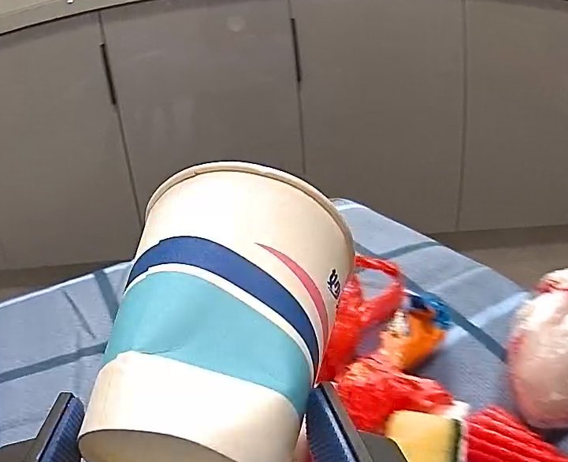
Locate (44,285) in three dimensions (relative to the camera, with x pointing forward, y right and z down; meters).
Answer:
(1.274, -0.685, 0.149)

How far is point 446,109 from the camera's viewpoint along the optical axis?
3.775ft

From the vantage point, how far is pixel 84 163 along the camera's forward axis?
3.705ft

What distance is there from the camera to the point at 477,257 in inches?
51.41

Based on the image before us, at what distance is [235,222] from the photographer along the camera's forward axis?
13.1 cm

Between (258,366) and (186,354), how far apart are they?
1.7 cm

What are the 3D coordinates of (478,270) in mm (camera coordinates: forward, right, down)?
(387, 165, 30)

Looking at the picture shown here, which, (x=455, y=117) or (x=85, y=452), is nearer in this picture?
(x=85, y=452)

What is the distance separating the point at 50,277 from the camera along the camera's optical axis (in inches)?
49.90

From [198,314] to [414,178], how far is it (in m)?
1.184

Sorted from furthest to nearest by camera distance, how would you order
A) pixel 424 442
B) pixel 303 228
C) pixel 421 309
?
pixel 421 309
pixel 424 442
pixel 303 228

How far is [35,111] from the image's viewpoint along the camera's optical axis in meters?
1.052

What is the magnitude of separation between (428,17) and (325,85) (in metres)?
0.307

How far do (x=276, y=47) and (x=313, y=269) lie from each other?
3.327 feet

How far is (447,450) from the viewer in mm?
157

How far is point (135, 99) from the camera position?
1.075 metres

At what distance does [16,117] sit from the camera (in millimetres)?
1052

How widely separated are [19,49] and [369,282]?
1028 mm

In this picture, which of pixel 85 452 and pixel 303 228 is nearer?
pixel 85 452

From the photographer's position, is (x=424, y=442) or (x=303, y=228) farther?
(x=424, y=442)

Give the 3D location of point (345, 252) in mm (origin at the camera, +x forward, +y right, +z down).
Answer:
(148, 19, 6)

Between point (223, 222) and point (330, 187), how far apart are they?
110.3cm

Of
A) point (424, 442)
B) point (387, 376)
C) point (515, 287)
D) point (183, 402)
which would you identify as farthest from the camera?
point (515, 287)
